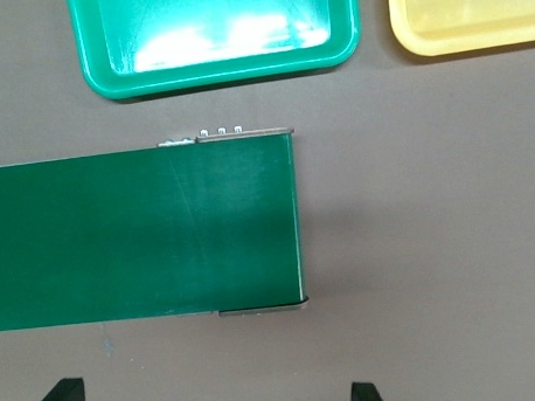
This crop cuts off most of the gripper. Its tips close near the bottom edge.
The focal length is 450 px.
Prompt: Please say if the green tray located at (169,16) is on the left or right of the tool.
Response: left

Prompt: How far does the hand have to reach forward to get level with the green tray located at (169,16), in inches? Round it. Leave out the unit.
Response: 11

